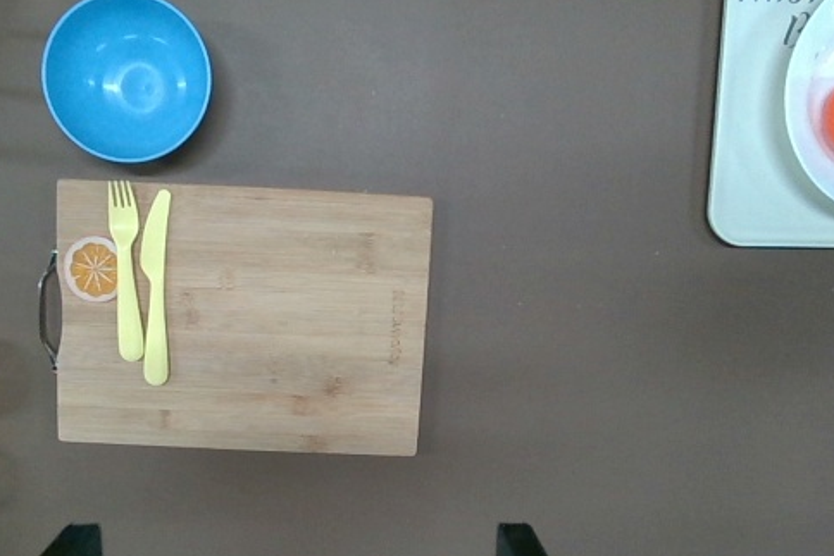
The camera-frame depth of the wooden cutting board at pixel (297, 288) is 0.596 m.
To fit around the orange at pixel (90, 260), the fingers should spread 0.046 m.
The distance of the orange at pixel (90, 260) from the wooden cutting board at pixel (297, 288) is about 0.183 m.
